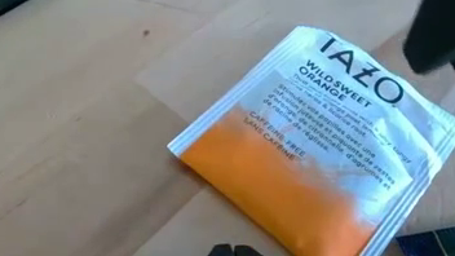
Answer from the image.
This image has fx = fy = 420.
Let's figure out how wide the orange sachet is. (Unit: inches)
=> 2.4 inches
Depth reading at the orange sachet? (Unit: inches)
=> 4.7 inches
